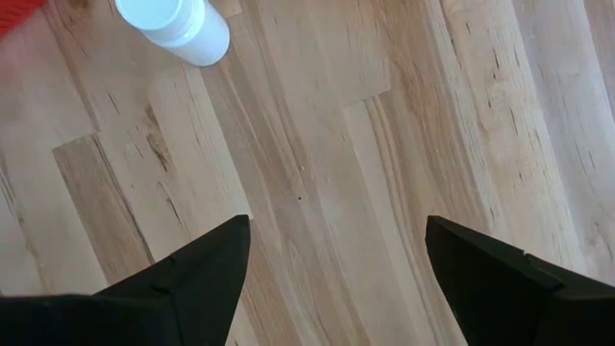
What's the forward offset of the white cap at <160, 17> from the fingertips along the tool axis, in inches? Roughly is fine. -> 3 in
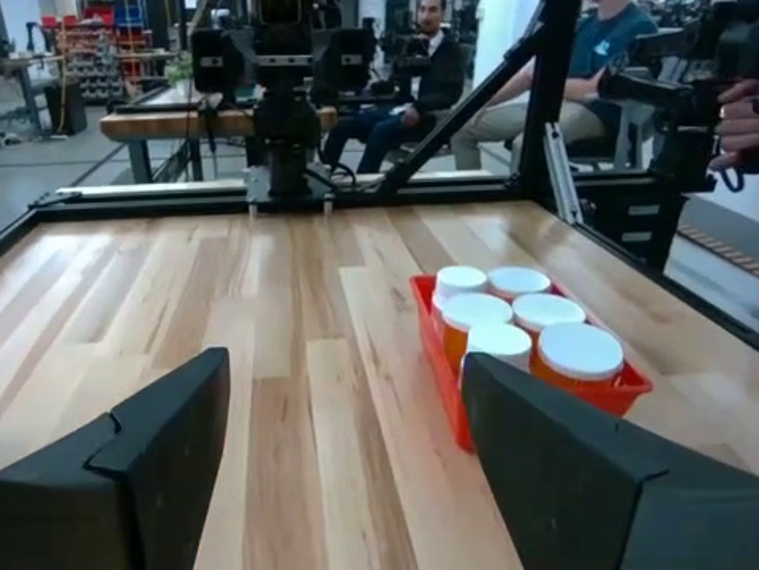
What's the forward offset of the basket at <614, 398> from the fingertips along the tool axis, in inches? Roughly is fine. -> 6 in
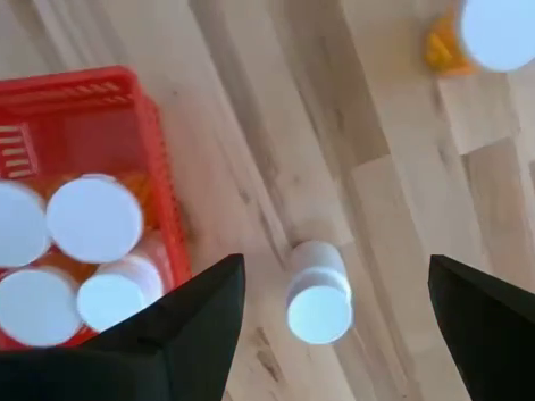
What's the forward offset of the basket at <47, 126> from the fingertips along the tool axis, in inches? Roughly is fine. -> 6 in
